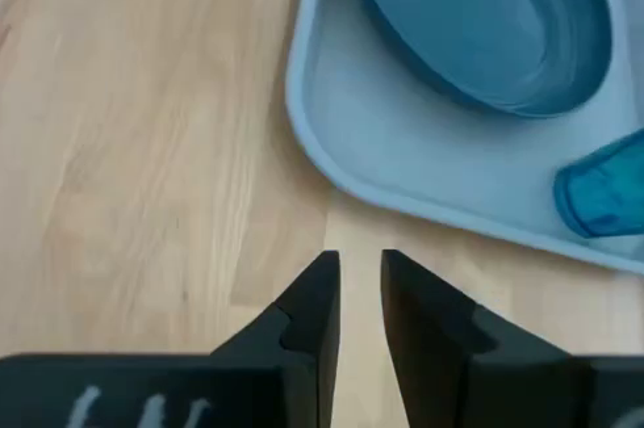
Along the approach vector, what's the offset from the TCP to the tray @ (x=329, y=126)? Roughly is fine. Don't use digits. Seven inches.
